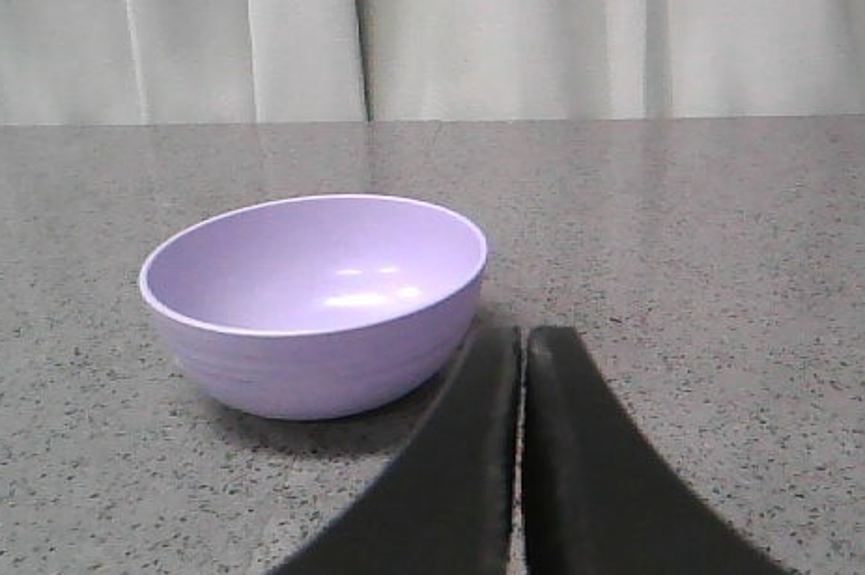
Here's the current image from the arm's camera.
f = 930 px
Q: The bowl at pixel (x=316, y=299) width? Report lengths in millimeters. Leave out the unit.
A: 118
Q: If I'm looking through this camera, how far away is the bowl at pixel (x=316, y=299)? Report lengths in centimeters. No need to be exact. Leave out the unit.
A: 42
